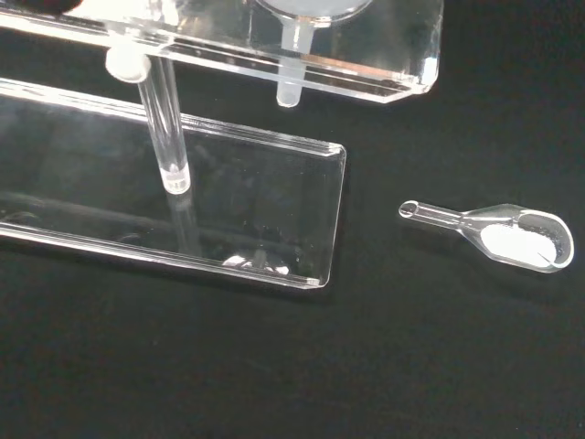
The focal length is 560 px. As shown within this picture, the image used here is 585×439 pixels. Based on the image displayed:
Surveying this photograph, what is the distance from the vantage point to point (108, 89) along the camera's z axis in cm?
35.9

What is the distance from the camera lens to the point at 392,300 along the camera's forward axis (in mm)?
328

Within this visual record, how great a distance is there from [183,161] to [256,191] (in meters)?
0.058

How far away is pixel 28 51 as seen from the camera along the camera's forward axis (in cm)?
36.3

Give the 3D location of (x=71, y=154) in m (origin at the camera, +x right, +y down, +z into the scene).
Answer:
(-0.134, -0.040, 0.338)

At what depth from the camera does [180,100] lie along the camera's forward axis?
36.4 centimetres

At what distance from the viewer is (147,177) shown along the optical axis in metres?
0.338

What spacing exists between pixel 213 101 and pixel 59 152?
0.325 feet

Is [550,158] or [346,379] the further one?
[550,158]

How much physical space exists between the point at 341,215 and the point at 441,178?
0.236 ft

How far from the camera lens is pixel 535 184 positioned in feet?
1.210

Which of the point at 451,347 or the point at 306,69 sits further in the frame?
the point at 451,347

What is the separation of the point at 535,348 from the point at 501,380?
0.096 ft

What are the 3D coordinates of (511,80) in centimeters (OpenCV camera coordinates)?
(15.3, -9.9, 39.9)

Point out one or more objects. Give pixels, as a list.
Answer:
- glass scoop (507, 233)

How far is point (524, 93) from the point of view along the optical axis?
395mm

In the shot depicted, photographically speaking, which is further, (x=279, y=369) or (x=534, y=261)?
(x=534, y=261)

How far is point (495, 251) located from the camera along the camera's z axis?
343 millimetres
